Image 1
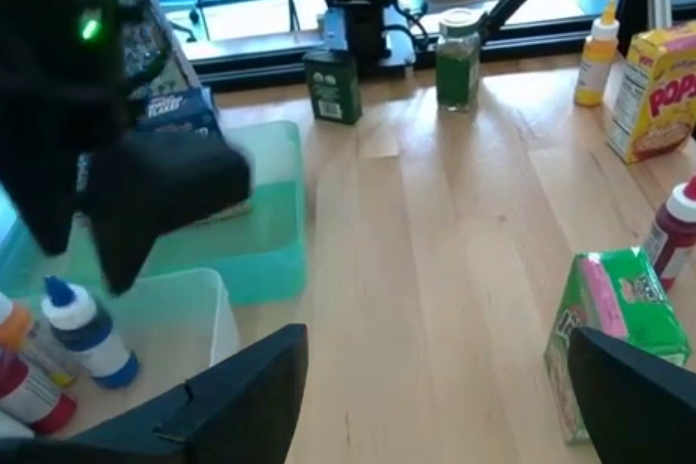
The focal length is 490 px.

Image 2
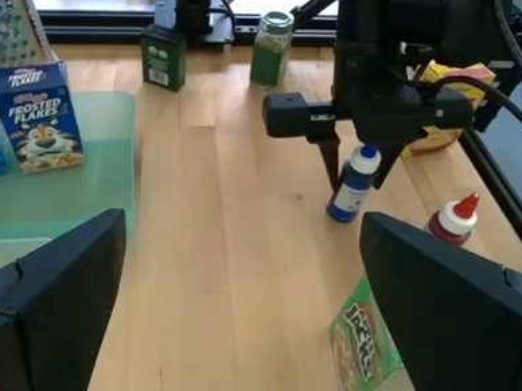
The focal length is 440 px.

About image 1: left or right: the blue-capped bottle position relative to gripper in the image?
left

